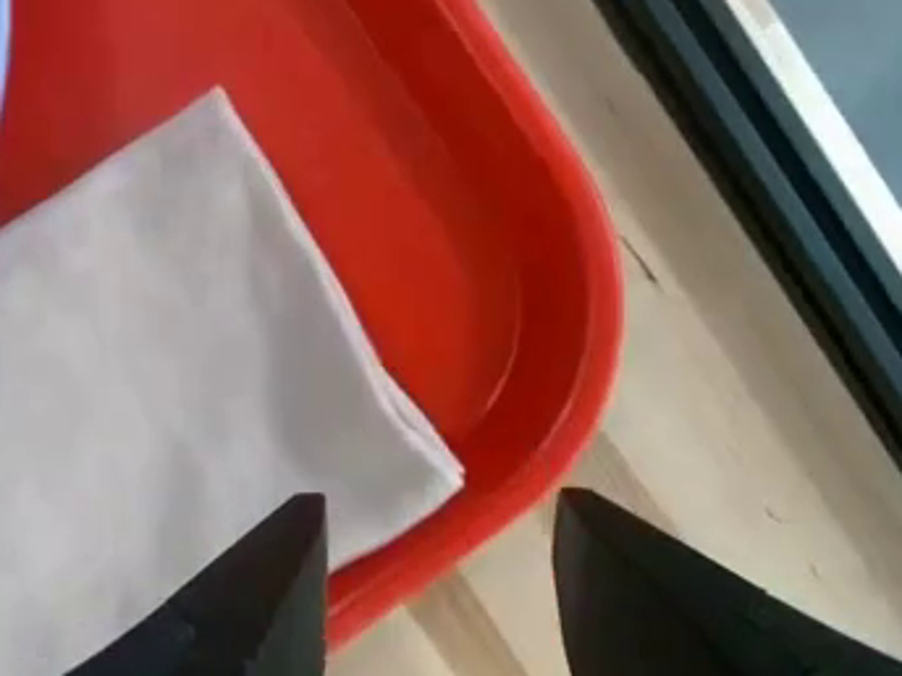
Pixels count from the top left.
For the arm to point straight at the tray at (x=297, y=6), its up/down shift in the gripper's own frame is seven centimetres up.
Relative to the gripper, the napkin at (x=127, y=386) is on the left.
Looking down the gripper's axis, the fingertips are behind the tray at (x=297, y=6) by sixteen centimetres.
